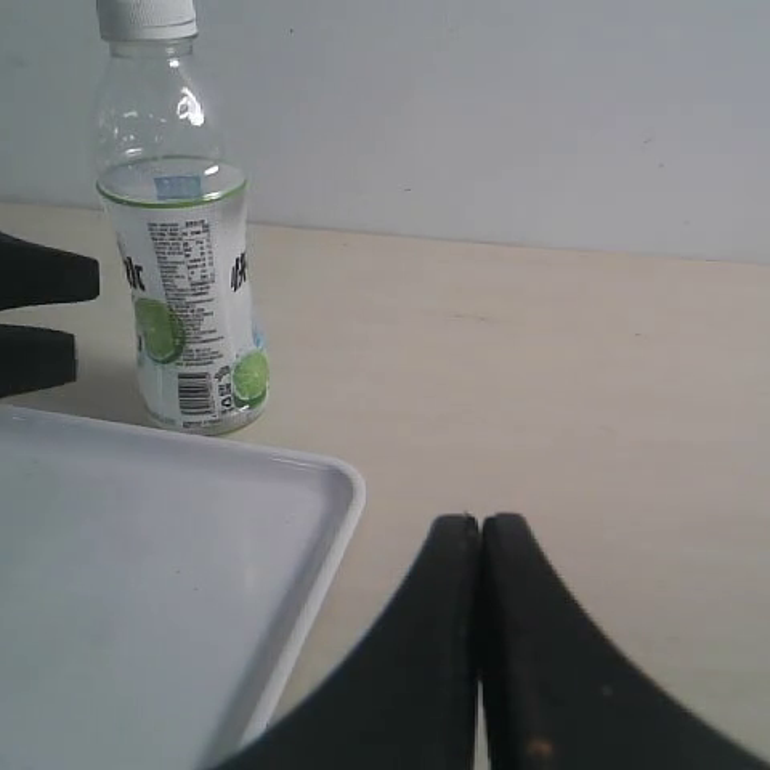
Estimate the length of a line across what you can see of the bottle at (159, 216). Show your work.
Physical span ~ 6.5 cm
Endpoints: (112, 227), (245, 199)
Apparent span = sqrt((245 - 112)**2 + (227 - 199)**2) = 136 px
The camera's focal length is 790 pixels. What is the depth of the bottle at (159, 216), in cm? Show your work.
Distance from the camera = focal length * physical span / apparent span = 790 * 6.5 / 136 = 37.8 cm
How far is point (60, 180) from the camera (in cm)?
73.9
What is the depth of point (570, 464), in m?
0.446
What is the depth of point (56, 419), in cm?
44.9
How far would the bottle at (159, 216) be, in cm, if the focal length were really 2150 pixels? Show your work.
Distance from the camera = focal length * physical span / apparent span = 2150 * 6.5 / 136 = 102.8 cm
